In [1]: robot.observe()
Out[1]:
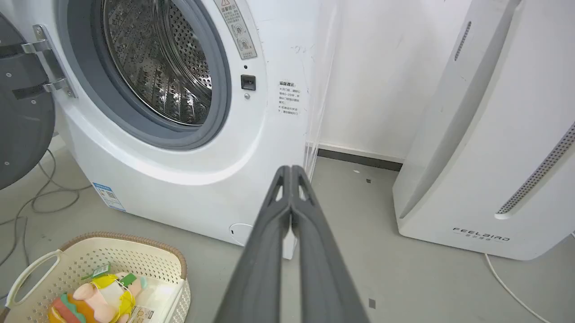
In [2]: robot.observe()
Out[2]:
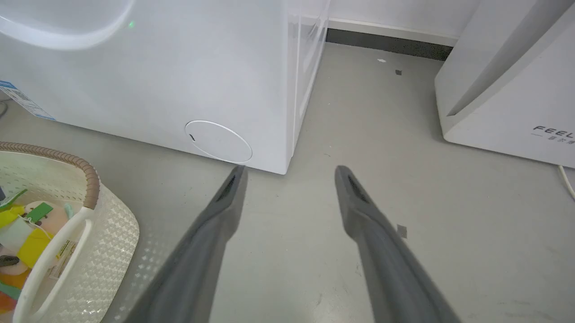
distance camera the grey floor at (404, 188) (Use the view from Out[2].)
The grey floor at (404, 188) is at a depth of 42.1 cm.
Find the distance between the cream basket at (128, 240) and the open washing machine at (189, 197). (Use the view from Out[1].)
Measured point to point, the cream basket at (128, 240) and the open washing machine at (189, 197) are 15.6 cm apart.
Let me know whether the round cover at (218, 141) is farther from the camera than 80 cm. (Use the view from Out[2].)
No.
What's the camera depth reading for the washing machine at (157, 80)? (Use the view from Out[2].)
The scene depth at the washing machine at (157, 80) is 27.0 cm.
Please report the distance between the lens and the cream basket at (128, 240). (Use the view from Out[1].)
By my estimate, the cream basket at (128, 240) is 47.9 cm from the camera.
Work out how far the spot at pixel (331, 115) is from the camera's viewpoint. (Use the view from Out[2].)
The spot at pixel (331, 115) is at a depth of 52.7 cm.
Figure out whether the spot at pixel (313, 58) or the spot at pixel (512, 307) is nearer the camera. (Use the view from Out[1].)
Between the spot at pixel (512, 307) and the spot at pixel (313, 58), the one that comes first in depth is the spot at pixel (313, 58).
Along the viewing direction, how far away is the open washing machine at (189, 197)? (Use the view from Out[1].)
Seen from the camera, the open washing machine at (189, 197) lies at a depth of 52.5 cm.
